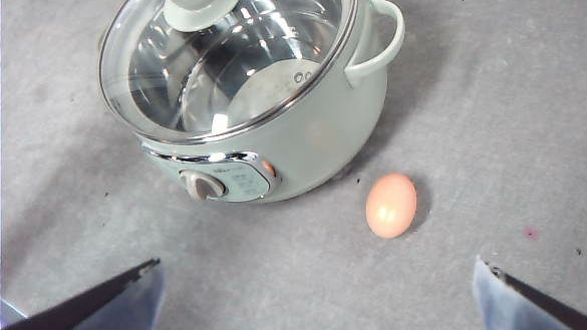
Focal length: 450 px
Going by the hand-eye camera, the hand must shift toward the lid up.
The Euclidean distance from the gripper fingertips to the egg is 25 cm.
The approach-axis offset between the TCP and the lid is 38 cm.
The pot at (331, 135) is located 25 cm from the end effector's fingertips.
Measured left/right from the fingertips, the lid sits 10 cm left.
